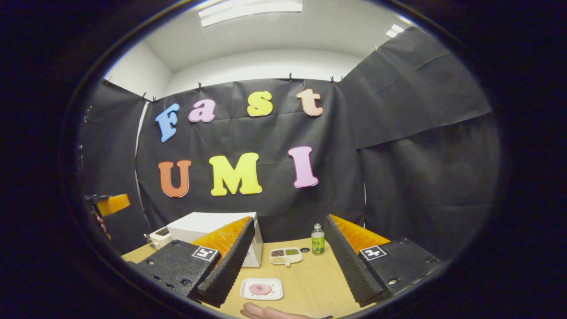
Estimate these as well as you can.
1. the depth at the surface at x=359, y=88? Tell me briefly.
Measured from the camera, the surface at x=359, y=88 is 32.5in away.
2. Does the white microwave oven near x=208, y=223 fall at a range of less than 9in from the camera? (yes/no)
no
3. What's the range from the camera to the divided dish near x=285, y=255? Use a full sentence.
From the viewpoint of this photo, the divided dish near x=285, y=255 is 22.7in away.
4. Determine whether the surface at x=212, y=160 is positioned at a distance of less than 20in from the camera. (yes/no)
no
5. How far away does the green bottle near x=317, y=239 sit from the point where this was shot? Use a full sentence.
From the viewpoint of this photo, the green bottle near x=317, y=239 is 21.4in away.
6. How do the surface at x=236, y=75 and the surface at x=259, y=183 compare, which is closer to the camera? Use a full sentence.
Comparing the surface at x=236, y=75 with the surface at x=259, y=183, the nearer to the camera is the surface at x=259, y=183.
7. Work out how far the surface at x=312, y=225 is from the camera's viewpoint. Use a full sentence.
The photo places the surface at x=312, y=225 at a depth of 35.1in.
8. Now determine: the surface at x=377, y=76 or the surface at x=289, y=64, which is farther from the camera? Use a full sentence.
Of the surface at x=377, y=76 and the surface at x=289, y=64, the one with the larger depth is the surface at x=289, y=64.
